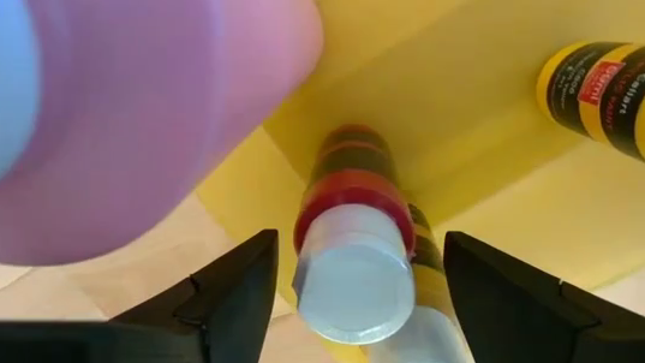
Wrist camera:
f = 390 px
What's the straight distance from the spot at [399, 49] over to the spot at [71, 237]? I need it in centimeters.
Straight line: 14.6 cm.

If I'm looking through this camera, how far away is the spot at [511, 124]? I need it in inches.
Estimated at 6.6 in.

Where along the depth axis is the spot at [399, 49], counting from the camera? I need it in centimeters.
Looks like 16.0 cm.

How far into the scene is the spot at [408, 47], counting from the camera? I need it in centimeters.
Looks like 15.9 cm.

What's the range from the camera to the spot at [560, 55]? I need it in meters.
It's 0.149 m away.

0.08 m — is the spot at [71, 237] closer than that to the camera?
yep

